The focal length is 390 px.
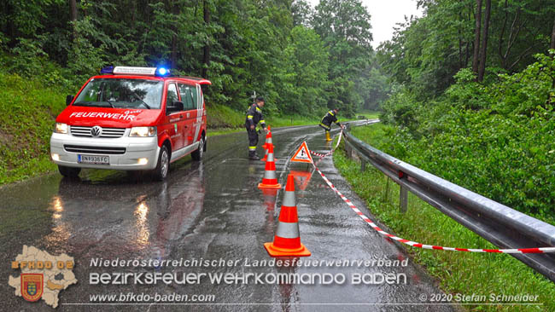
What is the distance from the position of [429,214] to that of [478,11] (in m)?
16.2

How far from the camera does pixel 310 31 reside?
61688 mm

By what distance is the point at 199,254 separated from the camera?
420 centimetres

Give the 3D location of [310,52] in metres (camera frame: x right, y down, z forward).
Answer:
(5.01, -15.80, 60.03)

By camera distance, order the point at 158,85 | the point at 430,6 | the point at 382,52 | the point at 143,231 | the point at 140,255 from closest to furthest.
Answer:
1. the point at 140,255
2. the point at 143,231
3. the point at 158,85
4. the point at 430,6
5. the point at 382,52

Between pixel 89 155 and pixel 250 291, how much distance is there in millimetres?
5307

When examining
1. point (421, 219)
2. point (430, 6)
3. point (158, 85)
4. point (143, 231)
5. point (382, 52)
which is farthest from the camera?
point (382, 52)

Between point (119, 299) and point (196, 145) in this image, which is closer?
point (119, 299)

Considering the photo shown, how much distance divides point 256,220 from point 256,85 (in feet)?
111

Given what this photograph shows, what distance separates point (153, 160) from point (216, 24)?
78.0 ft

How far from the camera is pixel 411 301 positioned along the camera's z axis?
131 inches

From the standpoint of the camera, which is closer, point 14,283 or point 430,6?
point 14,283

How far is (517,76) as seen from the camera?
12883 mm

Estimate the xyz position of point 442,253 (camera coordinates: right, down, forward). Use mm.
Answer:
(1822, 1078, 4348)

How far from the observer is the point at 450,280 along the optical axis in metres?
3.71

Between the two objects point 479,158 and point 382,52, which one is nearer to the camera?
point 479,158

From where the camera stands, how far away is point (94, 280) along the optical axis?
11.5 ft

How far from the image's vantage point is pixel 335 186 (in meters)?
8.73

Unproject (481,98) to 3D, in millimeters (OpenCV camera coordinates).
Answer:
(8632, -2433, 16641)

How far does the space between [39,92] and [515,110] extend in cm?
1574

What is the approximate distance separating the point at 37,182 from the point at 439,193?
7.31 meters

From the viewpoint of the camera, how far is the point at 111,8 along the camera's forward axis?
22328 millimetres

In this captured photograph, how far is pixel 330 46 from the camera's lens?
3115 inches
